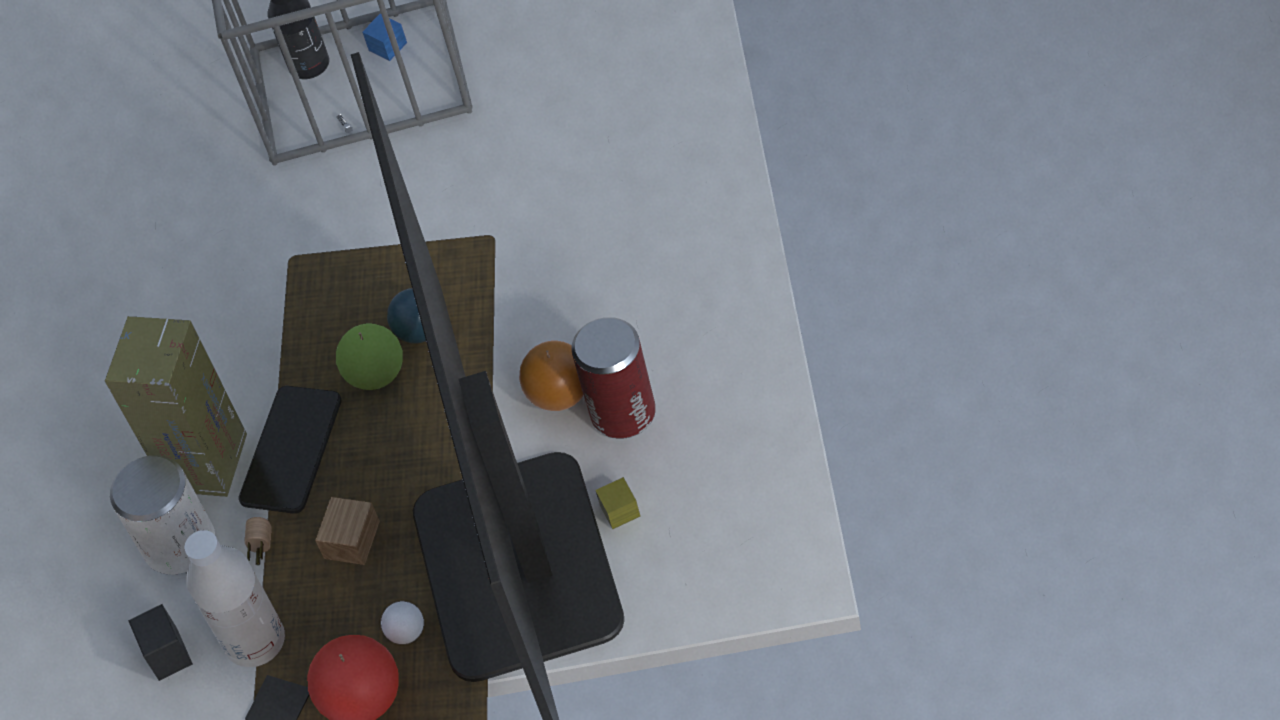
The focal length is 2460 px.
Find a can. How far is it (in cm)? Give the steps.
Position in the image: (158, 511)
Edges: (129, 534), (195, 494)
Apparent size = sqrt((195 - 129)^2 + (534 - 494)^2) = 77 px
Physical size: about 7.2 cm
Distance = focal length * physical size / apparent size = 2460 * 7.2 / 77 = 230.0 cm
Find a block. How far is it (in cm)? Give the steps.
Position in the image: (160, 642)
Edges: (145, 612), (175, 672)
Apparent size = sqrt((175 - 145)^2 + (672 - 612)^2) = 67 px
Physical size: about 6.4 cm
Distance = focal length * physical size / apparent size = 2460 * 6.4 / 67 = 235.0 cm
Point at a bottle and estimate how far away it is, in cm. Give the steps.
Position in the image: (232, 601)
Edges: (202, 614), (258, 581)
Apparent size = sqrt((258 - 202)^2 + (614 - 581)^2) = 65 px
Physical size: about 5.9 cm
Distance = focal length * physical size / apparent size = 2460 * 5.9 / 65 = 223.3 cm
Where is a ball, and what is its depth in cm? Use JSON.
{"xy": [402, 622], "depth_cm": 229.6}
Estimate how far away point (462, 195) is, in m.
2.63
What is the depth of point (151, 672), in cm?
234.8
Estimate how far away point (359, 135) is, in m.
2.69
